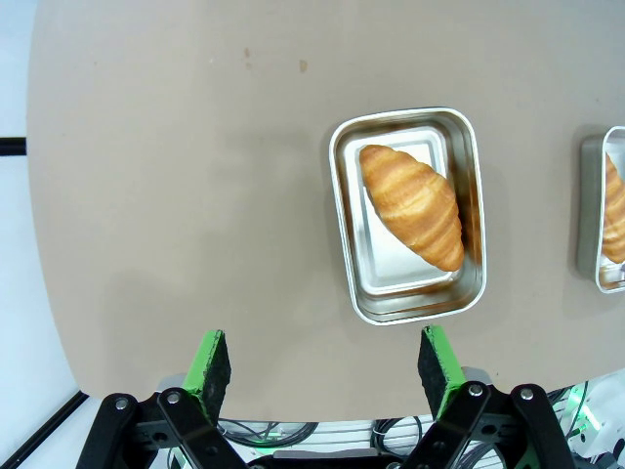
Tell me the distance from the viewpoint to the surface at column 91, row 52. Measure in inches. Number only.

12.6

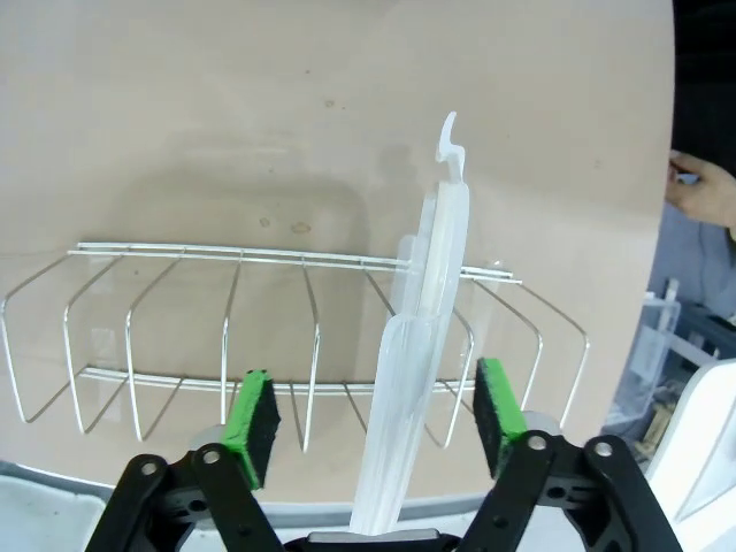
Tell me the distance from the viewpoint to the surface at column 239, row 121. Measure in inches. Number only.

9.0

